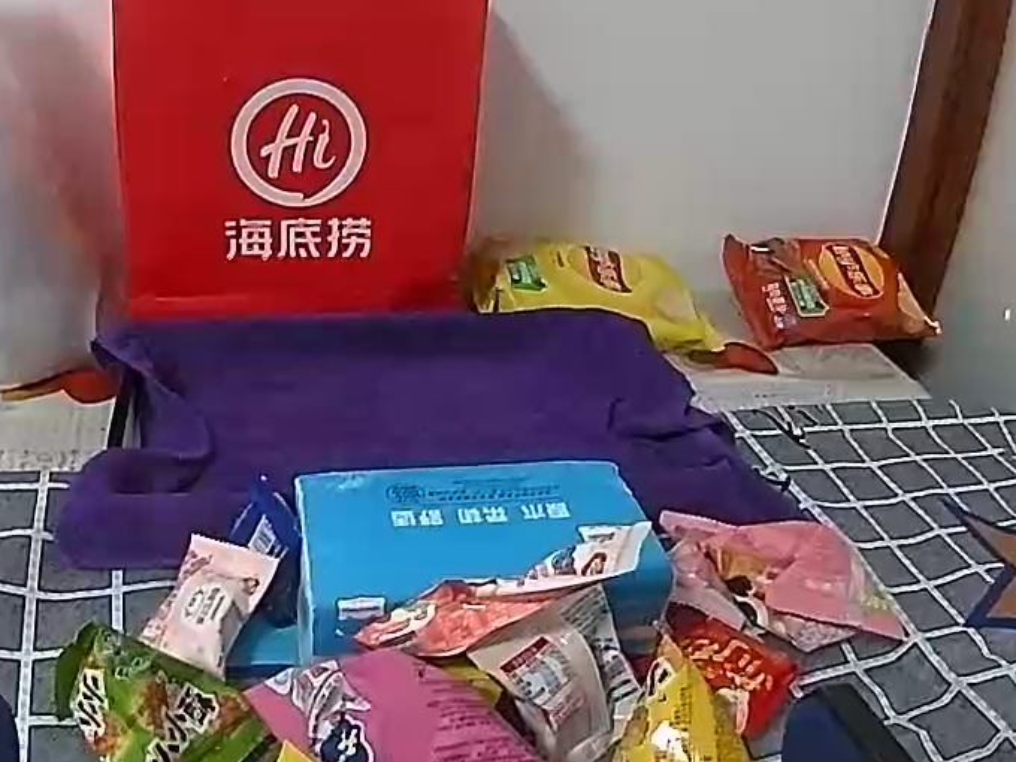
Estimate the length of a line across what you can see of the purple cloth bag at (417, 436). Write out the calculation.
Real size ≈ 35.7 cm
Edge pixels: (109, 448), (727, 425)
Apparent size = √((727 - 109)² + (448 - 425)²) = 618 px
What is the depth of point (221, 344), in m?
0.60
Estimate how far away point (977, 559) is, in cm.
46.3
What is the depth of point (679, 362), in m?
0.67
